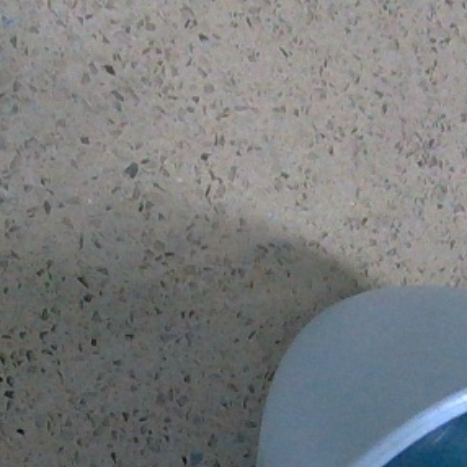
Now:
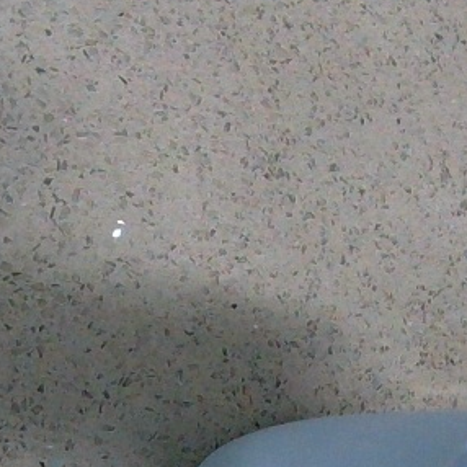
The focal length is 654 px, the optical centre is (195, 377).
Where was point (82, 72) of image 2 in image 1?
[244, 41]
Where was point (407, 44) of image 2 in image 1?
out of view
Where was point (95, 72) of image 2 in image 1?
[257, 42]
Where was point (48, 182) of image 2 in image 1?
[205, 157]
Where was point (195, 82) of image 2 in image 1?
[354, 58]
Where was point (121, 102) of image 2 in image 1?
[281, 75]
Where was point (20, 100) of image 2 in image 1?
[181, 68]
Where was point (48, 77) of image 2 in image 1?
[210, 45]
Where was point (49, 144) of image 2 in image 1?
[208, 117]
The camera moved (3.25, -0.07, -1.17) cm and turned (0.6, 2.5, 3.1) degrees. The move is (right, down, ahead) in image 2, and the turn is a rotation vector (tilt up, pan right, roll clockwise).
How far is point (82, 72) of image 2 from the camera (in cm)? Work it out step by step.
Match in image 1: (244, 41)
Lens distortion: small
Without the rotation = (244, 41) rotated by (-0.6, -2.5, -3.1) degrees = (197, 49)
Shift in x = 197 - 82 = 115 px
Pixels from centre = 197 - 195 = 2 px
Depth = (focal length × move right - pixels from centre × move ahead) / shift = (654 × 3.25 - 2 × (-1.17)) / 115 = (2125.5 - (-2.34)) / 115 = 2127.84 / 115 = 18.5 cm
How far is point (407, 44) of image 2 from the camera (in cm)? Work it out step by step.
Match in image 1: out of view, so can't triangulate
Estimated depth ≈ 24.0 cm
